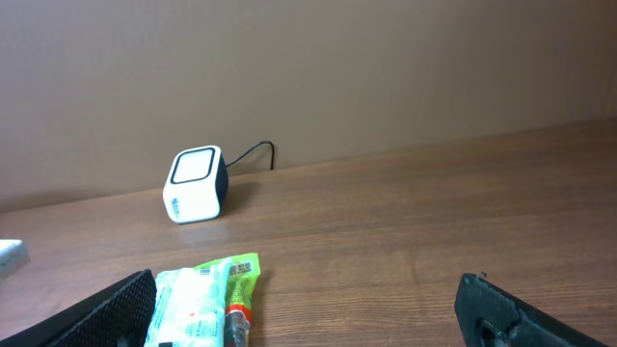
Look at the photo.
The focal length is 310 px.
Query: which one is more distant the point at (x=282, y=165) or the point at (x=435, y=28)
Options: the point at (x=435, y=28) | the point at (x=282, y=165)
Result: the point at (x=282, y=165)
Query: The point at (x=574, y=277) or the point at (x=154, y=109), which one's closer?
Options: the point at (x=574, y=277) | the point at (x=154, y=109)
Result: the point at (x=574, y=277)
Query: camera to the point at (x=395, y=167) distance pls
Options: 0.300 m | 0.551 m
Result: 0.551 m
Query: Estimate depth: the point at (x=613, y=240).
Options: 0.318 m | 0.196 m
Result: 0.318 m
Query: How far from the camera would you say the point at (x=477, y=262) is?
Options: 0.083 m | 0.644 m | 0.326 m | 0.165 m
Result: 0.326 m
